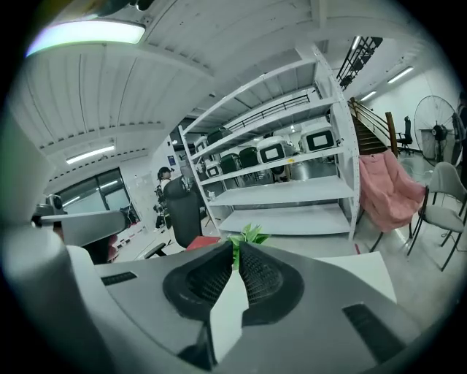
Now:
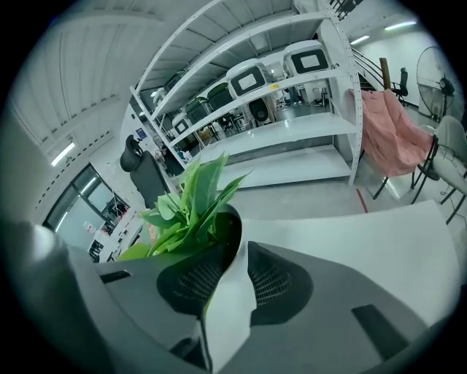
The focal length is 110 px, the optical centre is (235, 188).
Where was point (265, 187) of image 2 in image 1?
[274, 236]
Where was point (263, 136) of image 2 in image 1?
[278, 192]
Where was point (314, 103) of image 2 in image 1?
[327, 160]
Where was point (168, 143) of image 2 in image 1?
[199, 181]
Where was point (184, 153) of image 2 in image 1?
[209, 193]
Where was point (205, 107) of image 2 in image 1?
[236, 162]
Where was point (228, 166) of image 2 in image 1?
[245, 211]
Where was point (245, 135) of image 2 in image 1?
[263, 188]
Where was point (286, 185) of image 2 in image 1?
[293, 236]
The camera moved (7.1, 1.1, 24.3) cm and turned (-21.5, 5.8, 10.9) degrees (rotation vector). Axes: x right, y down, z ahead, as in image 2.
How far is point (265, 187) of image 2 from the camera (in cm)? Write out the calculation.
In image 1: (274, 236)
Lens distortion: small
Without the rotation = (274, 236) rotated by (21.5, -5.8, -10.9) degrees = (263, 185)
Disparity in x = 263 - 265 = -2 px, too small to triangulate
Estimated depth ≈ 138.7 cm
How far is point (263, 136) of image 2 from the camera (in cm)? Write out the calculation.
In image 1: (278, 192)
Lens distortion: small
Without the rotation = (278, 192) rotated by (21.5, -5.8, -10.9) degrees = (264, 142)
Disparity in y = 142 - 136 = 6 px, too small to triangulate
Estimated depth ≈ 106.1 cm
